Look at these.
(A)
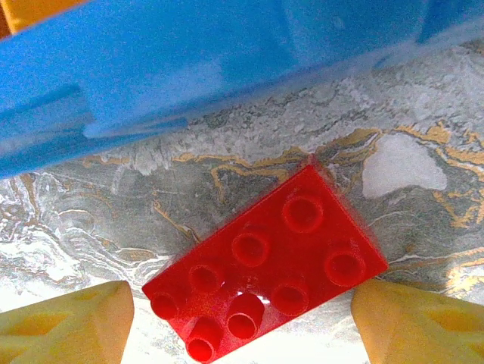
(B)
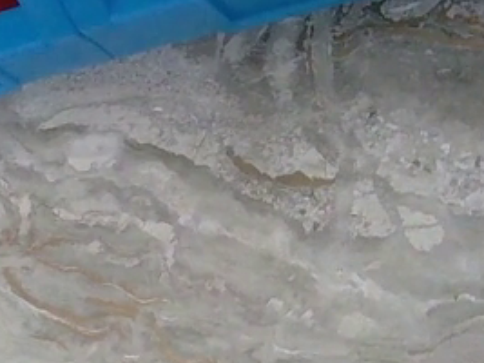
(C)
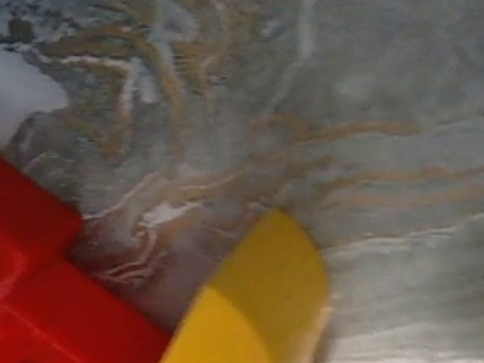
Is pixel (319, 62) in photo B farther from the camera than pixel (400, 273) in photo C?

Yes.

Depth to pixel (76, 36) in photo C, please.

0.118 metres.

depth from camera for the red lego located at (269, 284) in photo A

0.079 metres.

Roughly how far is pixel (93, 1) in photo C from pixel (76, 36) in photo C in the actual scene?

0.007 metres.

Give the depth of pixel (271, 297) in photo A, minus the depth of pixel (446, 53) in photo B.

-0.174 metres.

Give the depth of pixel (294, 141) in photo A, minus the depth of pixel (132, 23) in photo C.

-0.027 metres.

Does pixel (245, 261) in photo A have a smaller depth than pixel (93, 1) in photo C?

Yes.

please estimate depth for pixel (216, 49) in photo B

0.271 metres.

